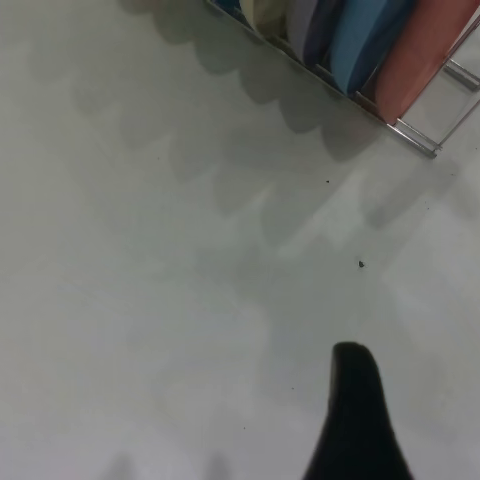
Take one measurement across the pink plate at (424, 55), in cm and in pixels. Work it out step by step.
Physical size ~ 3.1 cm
Opposite edges: (397, 39), (441, 66)
Apparent size = sqrt((441 - 397)**2 + (66 - 39)**2) = 52 px
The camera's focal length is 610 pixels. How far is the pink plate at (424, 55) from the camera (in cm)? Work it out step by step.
Depth = focal length * physical size / apparent size = 610 * 3.1 / 52 = 36.4 cm
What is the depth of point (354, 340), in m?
0.409
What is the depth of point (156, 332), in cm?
37.7
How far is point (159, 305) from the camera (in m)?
0.384
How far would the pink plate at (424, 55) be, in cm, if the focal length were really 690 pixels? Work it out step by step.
Depth = focal length * physical size / apparent size = 690 * 3.1 / 52 = 41.1 cm
